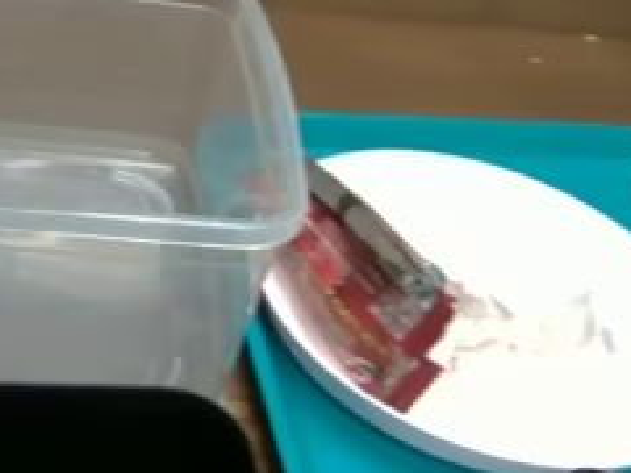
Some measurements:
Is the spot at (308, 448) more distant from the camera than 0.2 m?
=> yes
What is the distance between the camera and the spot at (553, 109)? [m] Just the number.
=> 0.567
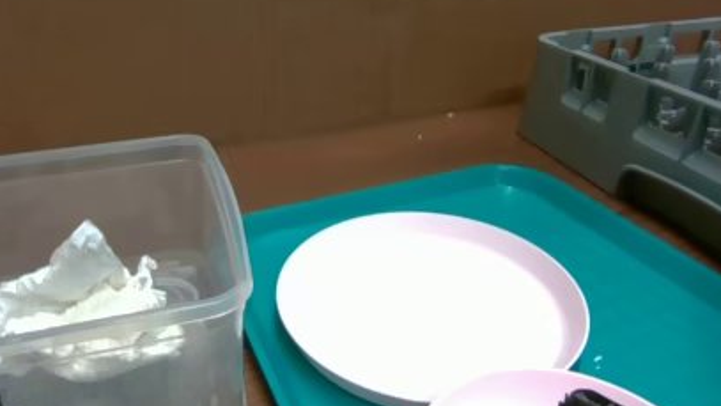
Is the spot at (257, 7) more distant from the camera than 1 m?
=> no
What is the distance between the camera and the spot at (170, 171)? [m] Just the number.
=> 0.357
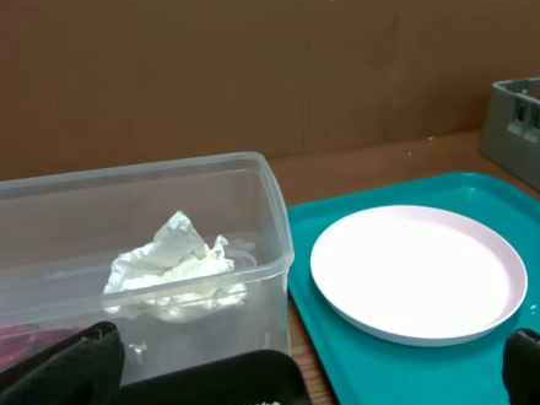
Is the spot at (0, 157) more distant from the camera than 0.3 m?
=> yes
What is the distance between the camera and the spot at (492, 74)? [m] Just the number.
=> 0.625
